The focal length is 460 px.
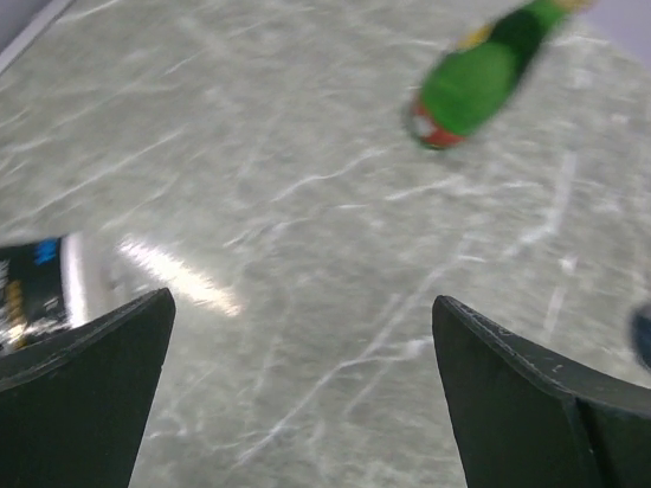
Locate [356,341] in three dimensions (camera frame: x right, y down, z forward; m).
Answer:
(0.025, 0.080, 0.379)

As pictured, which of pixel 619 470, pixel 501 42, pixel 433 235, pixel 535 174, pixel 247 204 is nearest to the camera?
pixel 619 470

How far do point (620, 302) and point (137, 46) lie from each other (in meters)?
0.512

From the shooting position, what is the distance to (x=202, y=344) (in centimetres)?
34.5

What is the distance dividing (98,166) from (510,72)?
12.56 inches

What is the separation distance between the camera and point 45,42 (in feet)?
1.194

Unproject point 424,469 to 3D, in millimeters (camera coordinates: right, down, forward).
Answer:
(80, 182, 370)

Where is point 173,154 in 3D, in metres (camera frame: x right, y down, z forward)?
(-0.123, -0.072, 0.372)

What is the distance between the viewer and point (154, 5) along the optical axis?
397 mm

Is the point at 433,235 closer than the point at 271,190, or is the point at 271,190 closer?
the point at 271,190

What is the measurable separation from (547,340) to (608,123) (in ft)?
0.867

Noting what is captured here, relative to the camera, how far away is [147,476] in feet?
1.033

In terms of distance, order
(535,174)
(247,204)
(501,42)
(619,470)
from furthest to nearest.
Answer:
(535,174) → (247,204) → (501,42) → (619,470)

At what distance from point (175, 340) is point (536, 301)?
0.325 m

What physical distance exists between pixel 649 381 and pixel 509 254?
191mm

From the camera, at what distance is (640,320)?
17.68 inches

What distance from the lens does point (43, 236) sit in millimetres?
331

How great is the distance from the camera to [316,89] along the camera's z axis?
0.423m

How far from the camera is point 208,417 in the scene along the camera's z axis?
335 mm

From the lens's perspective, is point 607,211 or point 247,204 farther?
point 607,211

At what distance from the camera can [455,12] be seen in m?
0.491

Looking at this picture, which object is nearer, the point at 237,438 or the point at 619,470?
the point at 619,470

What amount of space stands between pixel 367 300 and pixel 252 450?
0.147 meters
